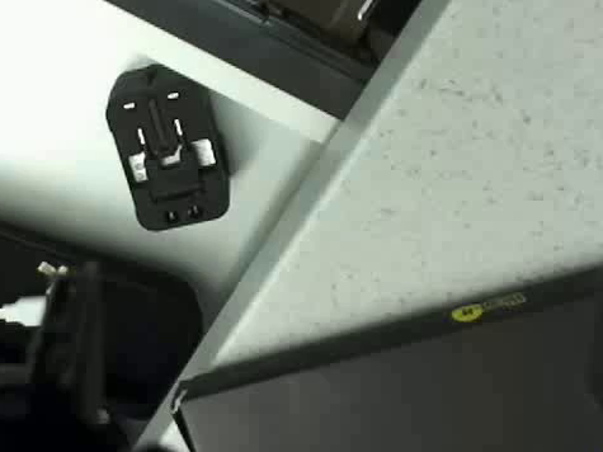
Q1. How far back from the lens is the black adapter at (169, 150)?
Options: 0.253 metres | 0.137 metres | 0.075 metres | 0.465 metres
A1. 0.465 metres

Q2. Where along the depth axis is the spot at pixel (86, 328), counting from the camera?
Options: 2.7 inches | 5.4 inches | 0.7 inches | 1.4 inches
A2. 5.4 inches

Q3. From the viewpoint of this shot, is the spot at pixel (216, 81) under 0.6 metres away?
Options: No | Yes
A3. Yes

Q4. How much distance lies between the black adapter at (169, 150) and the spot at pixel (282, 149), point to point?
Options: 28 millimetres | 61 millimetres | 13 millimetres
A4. 61 millimetres

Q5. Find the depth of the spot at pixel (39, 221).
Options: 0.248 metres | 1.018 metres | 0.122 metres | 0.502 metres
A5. 0.502 metres

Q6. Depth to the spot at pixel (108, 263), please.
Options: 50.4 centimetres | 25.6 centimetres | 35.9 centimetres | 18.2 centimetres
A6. 50.4 centimetres

